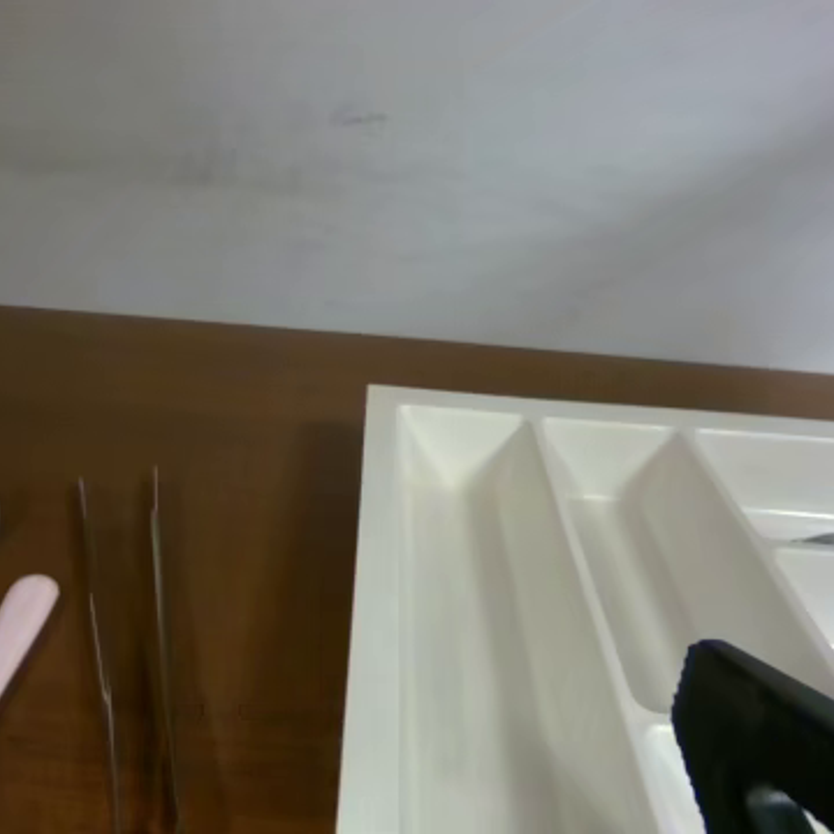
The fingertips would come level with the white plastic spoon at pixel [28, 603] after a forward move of 7.6 inches.
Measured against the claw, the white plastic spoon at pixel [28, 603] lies left.
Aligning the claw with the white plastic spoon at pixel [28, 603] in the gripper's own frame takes 5.2 inches left and 5.8 inches down.
